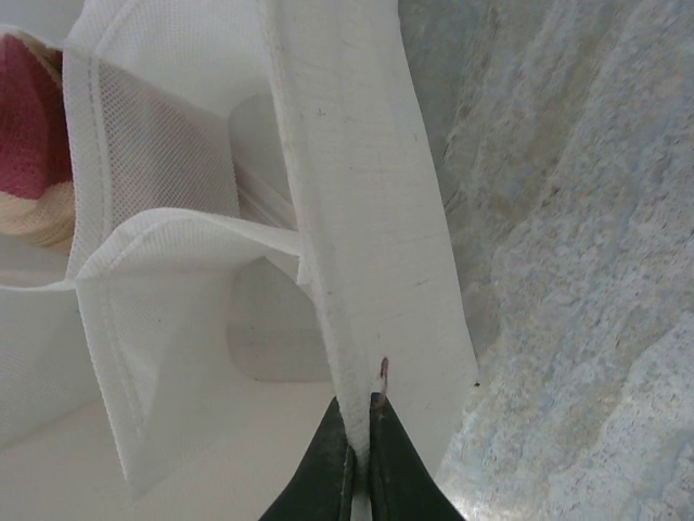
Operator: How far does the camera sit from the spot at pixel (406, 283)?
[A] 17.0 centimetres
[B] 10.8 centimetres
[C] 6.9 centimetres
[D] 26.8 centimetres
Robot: B
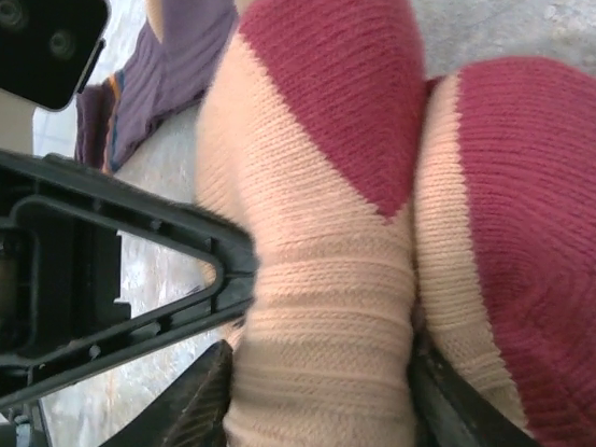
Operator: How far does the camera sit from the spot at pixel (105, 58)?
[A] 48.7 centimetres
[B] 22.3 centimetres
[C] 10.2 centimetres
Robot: A
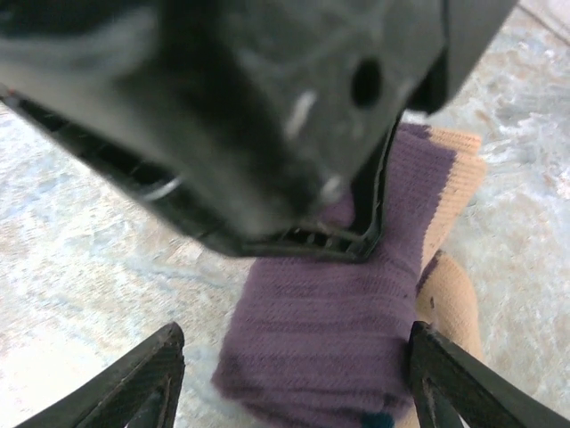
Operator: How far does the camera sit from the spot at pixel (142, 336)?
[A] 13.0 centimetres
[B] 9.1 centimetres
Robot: A
